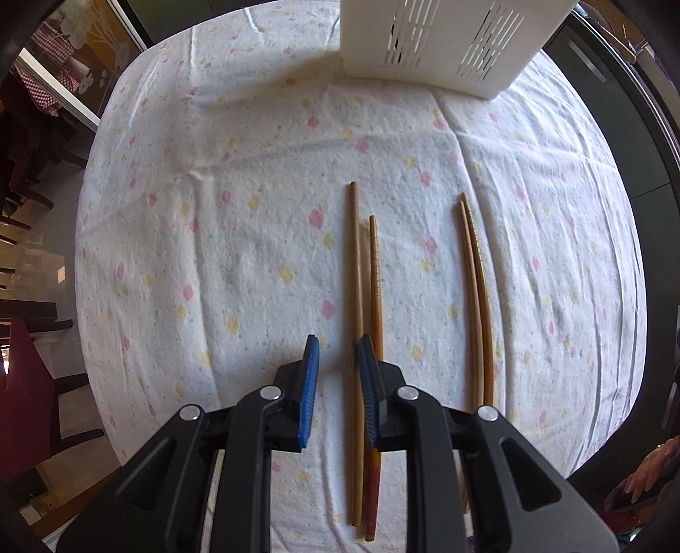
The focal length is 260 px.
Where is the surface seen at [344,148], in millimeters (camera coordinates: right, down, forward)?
(4, -81, 147)

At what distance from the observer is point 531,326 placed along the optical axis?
0.457ft

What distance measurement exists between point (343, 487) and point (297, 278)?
136mm

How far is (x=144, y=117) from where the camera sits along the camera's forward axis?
0.151 m

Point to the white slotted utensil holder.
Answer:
(429, 43)

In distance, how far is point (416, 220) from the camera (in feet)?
0.471

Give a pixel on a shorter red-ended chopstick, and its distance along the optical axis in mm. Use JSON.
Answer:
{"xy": [374, 272], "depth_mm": 140}

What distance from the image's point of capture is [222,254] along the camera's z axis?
0.463 feet

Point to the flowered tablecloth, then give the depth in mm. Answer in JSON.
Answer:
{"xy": [255, 213], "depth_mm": 143}

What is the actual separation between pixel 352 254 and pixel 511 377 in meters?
0.132

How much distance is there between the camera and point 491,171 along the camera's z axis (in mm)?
147

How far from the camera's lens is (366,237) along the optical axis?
0.467 ft

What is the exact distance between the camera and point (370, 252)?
0.141 meters

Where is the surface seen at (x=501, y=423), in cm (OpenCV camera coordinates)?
(4.8, 4.2, 5.7)

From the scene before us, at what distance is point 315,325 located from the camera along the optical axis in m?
0.138

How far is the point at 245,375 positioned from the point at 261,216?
91 mm

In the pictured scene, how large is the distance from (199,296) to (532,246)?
0.718ft
